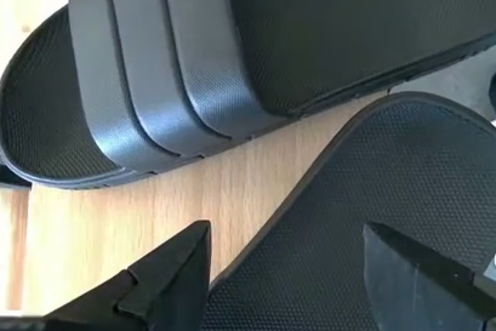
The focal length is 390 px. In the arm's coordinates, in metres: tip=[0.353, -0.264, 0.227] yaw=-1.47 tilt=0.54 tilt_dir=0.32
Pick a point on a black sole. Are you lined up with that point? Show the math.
Black sole: at (334, 212)
Where the gripper would land: (300, 243)
Gap right in the image ≈ 0.015 m
Gap up in the image ≈ 0.014 m
Image right, in the arm's axes = (cos(yaw), sin(yaw)) = (cos(-1.47), sin(-1.47)) = (0.101, -0.995)
Image up, in the arm's axes = (-sin(yaw), cos(yaw)) = (0.995, 0.101)
Move = gap right × image right + gap up × image up = 0.015 × (0.101, -0.995) + 0.014 × (0.995, 0.101) = (0.015, -0.014) m
Target = tip + move = (0.353, -0.264) + (0.015, -0.014) = (0.368, -0.278) m
Length of the move = √(0.015² + (-0.014)²) = 0.021 m
Lined up (within 0.02 m)? 0.021 ≥ 0.02, so no
